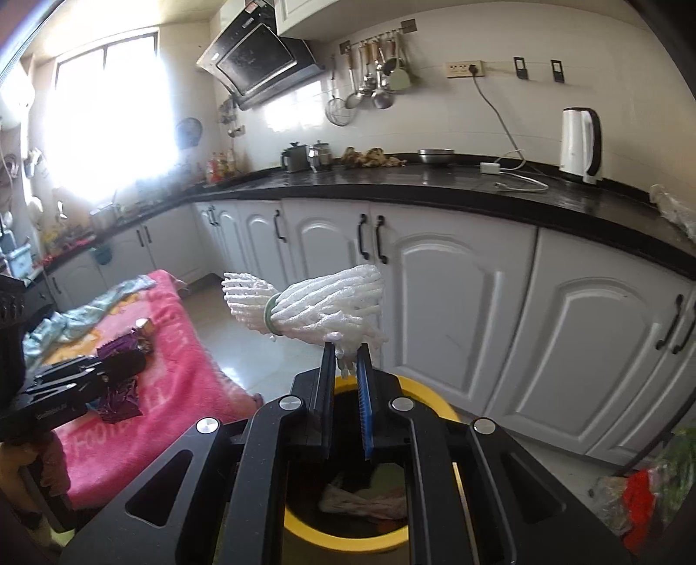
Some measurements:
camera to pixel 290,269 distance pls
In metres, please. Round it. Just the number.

1.05

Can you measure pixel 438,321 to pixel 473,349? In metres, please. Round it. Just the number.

0.12

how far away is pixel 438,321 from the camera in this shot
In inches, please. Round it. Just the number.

26

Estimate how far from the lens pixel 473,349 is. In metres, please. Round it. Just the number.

0.61

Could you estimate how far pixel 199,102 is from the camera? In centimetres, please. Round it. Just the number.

179

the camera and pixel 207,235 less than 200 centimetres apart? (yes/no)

yes

